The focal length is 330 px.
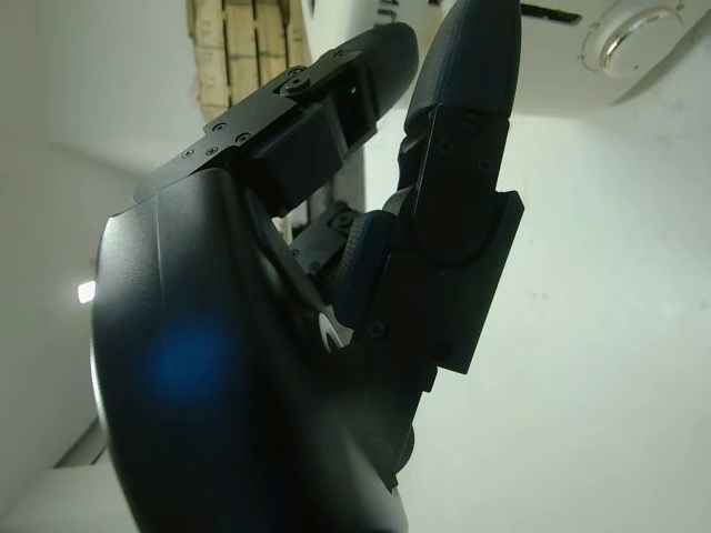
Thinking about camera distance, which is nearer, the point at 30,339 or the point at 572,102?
the point at 572,102

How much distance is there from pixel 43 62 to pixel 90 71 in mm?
318

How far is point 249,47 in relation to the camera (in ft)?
10.541

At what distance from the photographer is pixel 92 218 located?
2.656 m

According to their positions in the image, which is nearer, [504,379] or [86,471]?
[504,379]

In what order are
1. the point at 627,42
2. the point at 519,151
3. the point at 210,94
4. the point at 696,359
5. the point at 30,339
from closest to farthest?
1. the point at 627,42
2. the point at 696,359
3. the point at 519,151
4. the point at 30,339
5. the point at 210,94

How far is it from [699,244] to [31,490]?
12.075 feet

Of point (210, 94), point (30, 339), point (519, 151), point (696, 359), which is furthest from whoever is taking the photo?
point (210, 94)

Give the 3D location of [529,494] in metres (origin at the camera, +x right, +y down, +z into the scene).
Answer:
(0.139, 0.181, 0.249)

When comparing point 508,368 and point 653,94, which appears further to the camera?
point 508,368

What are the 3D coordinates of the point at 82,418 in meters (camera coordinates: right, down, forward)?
(-2.196, 1.333, 2.704)

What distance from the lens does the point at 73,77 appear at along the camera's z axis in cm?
239.5

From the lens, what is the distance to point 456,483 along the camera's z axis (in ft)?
1.174

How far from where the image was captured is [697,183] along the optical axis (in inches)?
5.62

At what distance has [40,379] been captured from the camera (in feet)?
7.656

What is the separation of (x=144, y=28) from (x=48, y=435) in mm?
3316

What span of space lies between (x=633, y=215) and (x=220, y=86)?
372.8cm

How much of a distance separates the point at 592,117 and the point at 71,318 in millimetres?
3312

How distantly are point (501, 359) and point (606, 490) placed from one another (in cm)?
10.1

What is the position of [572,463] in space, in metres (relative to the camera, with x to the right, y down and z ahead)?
(0.147, 0.134, 0.212)

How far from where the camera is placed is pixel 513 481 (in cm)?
26.4

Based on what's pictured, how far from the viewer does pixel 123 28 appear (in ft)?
8.457

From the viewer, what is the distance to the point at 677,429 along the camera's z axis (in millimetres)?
154
